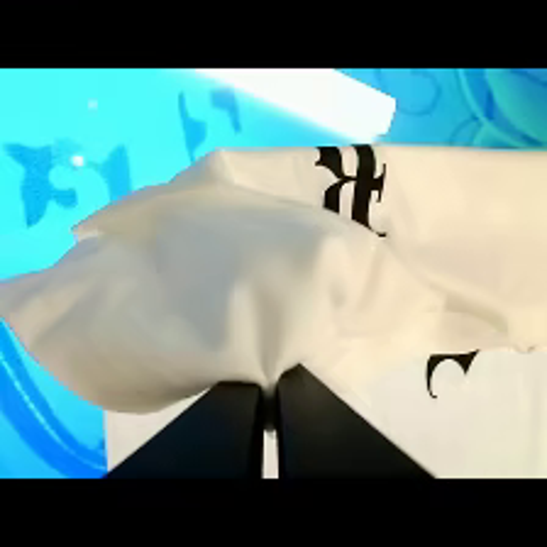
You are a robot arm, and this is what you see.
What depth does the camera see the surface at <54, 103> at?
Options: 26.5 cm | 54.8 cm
26.5 cm
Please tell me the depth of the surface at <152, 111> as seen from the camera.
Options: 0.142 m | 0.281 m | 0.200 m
0.281 m
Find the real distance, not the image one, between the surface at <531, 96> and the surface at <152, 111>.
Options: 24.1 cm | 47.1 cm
24.1 cm
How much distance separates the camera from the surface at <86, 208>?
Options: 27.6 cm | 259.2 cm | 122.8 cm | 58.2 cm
27.6 cm
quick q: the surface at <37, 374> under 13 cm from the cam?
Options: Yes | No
No
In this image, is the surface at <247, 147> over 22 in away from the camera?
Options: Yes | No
No
